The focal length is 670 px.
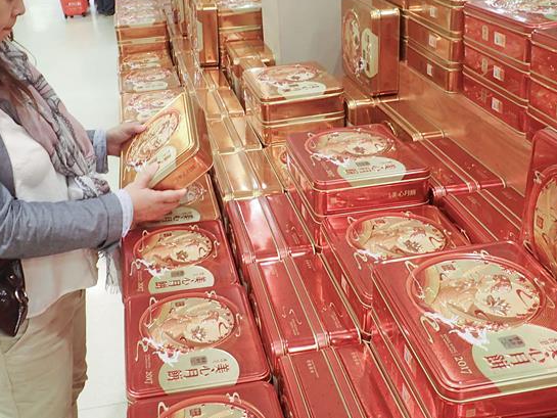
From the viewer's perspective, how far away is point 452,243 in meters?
1.31

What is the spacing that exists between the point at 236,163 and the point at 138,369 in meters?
0.81

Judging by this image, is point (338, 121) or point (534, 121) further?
point (338, 121)

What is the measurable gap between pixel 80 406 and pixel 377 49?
1473mm

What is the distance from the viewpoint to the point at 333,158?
1.50 metres

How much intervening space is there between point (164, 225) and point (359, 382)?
2.24 feet

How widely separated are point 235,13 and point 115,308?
4.15ft

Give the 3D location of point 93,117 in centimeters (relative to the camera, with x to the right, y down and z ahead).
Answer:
(-132, -65, 470)

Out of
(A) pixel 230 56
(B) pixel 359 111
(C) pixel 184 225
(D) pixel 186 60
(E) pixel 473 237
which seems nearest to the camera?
(E) pixel 473 237

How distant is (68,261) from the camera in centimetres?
133

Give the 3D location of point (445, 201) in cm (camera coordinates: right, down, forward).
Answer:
(35, -2, 145)

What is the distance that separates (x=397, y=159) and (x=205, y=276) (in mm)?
490

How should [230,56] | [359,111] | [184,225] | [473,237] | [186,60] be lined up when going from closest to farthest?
[473,237], [184,225], [359,111], [230,56], [186,60]

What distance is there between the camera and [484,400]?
83 cm

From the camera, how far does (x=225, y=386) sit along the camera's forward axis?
1.15 m

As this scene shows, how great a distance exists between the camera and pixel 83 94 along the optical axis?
518cm

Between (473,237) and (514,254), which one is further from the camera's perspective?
(473,237)

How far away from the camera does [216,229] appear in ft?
5.29

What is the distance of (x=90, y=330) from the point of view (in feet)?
8.41

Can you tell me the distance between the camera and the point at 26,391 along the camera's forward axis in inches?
54.0

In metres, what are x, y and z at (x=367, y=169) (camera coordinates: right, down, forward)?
(0.19, -0.09, 1.45)

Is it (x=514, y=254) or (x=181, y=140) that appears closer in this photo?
(x=514, y=254)

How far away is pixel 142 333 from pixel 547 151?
2.52ft
